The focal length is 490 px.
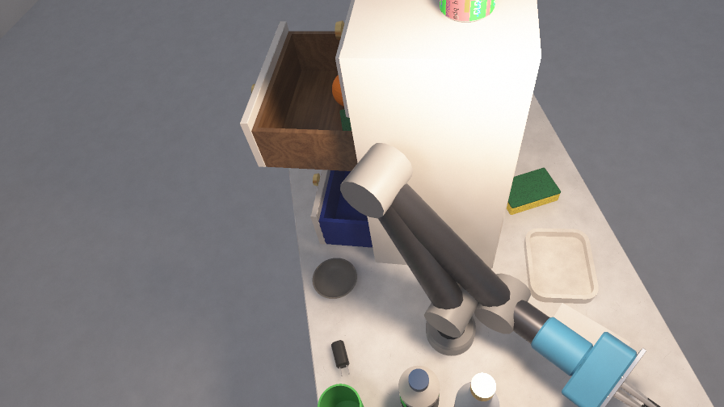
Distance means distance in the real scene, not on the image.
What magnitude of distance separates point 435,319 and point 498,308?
9.7cm

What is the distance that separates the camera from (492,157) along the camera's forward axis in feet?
2.215

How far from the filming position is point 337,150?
752 millimetres

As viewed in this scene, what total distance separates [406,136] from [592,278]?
1.566 ft

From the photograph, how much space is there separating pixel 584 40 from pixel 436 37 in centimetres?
239.6

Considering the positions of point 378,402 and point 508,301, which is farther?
point 378,402

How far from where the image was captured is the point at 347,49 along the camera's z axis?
0.583 m

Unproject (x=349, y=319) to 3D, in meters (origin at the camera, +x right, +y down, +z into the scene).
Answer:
(-0.023, 0.215, 0.918)

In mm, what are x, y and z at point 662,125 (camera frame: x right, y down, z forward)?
(1355, -351, 2226)

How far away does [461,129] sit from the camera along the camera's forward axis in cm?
64.1

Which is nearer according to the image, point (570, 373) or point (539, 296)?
point (570, 373)

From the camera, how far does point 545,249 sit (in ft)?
3.130

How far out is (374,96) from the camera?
0.616 meters

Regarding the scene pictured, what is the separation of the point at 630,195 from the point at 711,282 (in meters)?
0.434

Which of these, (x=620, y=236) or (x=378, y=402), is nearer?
(x=378, y=402)

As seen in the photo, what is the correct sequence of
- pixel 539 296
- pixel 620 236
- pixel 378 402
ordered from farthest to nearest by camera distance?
pixel 620 236, pixel 539 296, pixel 378 402

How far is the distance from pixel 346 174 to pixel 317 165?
1.001ft

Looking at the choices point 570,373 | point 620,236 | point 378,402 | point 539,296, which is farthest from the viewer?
point 620,236

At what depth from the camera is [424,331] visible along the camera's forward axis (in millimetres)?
889

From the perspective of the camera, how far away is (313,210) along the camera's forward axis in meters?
0.923

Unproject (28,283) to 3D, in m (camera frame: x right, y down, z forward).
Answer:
(-1.419, 0.339, 2.105)

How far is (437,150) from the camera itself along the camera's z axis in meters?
0.681

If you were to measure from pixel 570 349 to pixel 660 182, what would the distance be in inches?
65.55
